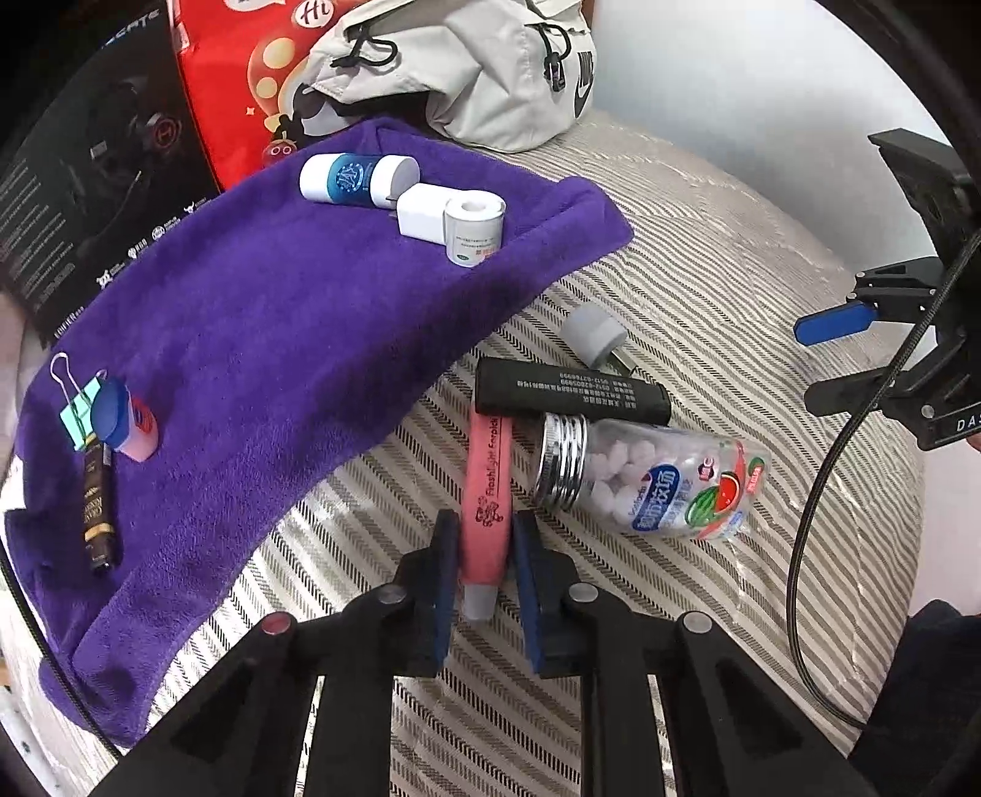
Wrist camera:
- Can the hand, opened 0.03m, get around the pink plastic tube?
- yes
- I need the actual distance from the black rectangular bar located at x=571, y=393 to the pink plastic tube located at x=488, y=491, not the on-screen one. No need to be exact.
- 0.04m
- Depth to the pink plastic tube, please. No need to be exact.
- 0.12m
